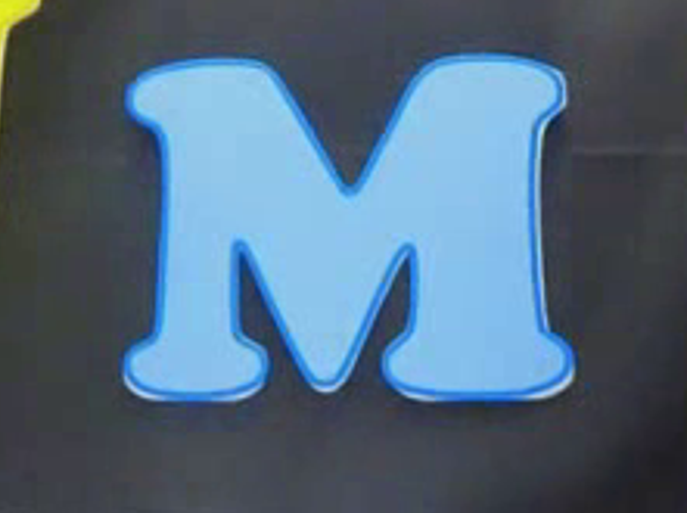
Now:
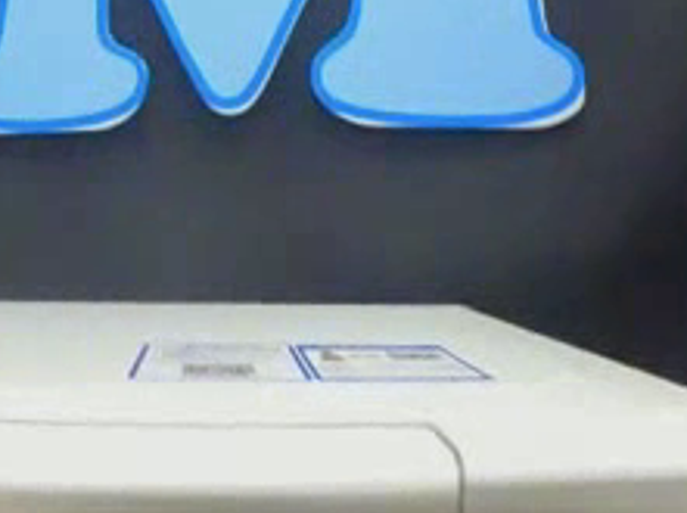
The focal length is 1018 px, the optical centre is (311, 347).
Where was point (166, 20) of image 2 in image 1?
[279, 321]
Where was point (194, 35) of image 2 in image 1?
[299, 333]
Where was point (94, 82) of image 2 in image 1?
[230, 366]
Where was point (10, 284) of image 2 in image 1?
[175, 505]
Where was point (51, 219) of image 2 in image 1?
[200, 461]
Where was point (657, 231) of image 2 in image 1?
[624, 464]
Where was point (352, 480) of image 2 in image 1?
out of view
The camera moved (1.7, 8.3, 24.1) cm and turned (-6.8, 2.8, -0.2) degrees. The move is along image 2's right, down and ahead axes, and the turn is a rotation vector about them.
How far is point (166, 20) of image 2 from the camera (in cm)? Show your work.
Match in image 1: (279, 321)
Lens distortion: too large to triangulate
Depth by eye: about 49.6 cm
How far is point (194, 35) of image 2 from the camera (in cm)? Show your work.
Match in image 1: (299, 333)
Lens distortion: too large to triangulate
Depth by eye: about 49.6 cm
